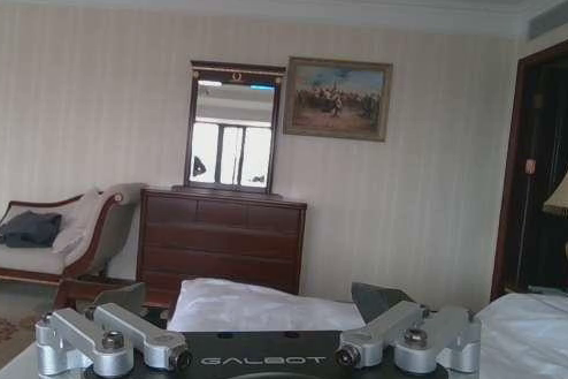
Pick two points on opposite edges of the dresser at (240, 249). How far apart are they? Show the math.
Actual span: about 112.2 cm
Edges: (139, 243), (300, 254)
Span in pixels = sqrt((300 - 139)^2 + (254 - 243)^2) = 161 px
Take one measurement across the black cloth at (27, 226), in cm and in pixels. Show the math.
Actual span: about 25.6 cm
Edges: (27, 211), (27, 247)
Span in pixels = 247 - 211 = 36 px
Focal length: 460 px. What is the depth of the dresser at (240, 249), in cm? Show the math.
Depth = focal length * actual span / span in pixels = 460 * 112.2 / 161 = 320.6 cm
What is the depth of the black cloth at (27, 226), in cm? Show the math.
Depth = focal length * actual span / span in pixels = 460 * 25.6 / 36 = 327.1 cm
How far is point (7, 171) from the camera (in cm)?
368.0
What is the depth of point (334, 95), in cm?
354.3
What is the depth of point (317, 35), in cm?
354.3
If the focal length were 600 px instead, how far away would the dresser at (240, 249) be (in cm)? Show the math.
Depth = focal length * actual span / span in pixels = 600 * 112.2 / 161 = 418.1 cm
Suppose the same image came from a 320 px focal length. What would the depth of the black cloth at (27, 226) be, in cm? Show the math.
Depth = focal length * actual span / span in pixels = 320 * 25.6 / 36 = 227.6 cm
